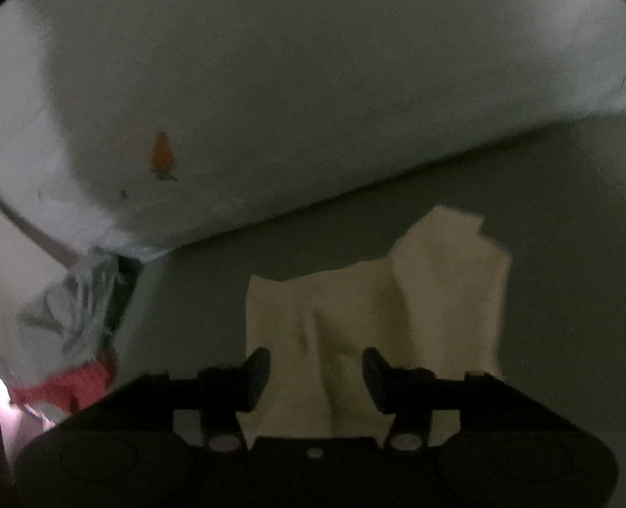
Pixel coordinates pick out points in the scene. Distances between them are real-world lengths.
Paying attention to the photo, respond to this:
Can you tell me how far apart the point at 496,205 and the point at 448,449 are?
0.769ft

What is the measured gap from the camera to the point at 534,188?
0.21 m

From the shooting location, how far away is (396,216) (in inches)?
11.38

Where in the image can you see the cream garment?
(374,305)

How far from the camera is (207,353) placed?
31.9 centimetres

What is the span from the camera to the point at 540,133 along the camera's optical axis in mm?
241

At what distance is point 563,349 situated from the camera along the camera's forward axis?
130mm

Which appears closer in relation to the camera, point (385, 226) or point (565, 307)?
point (565, 307)

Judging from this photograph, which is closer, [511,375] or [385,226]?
[511,375]

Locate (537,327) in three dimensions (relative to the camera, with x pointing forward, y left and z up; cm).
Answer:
(14.9, -13.5, -4.2)

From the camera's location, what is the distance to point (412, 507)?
3.5cm

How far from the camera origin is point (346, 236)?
1.023 feet

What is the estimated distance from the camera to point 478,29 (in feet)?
0.55

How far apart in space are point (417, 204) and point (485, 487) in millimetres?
272

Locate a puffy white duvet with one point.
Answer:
[311, 94]

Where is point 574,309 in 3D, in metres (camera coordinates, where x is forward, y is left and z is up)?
(0.139, -0.159, -0.031)

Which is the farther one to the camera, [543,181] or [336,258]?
[336,258]

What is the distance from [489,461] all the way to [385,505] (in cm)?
2.2
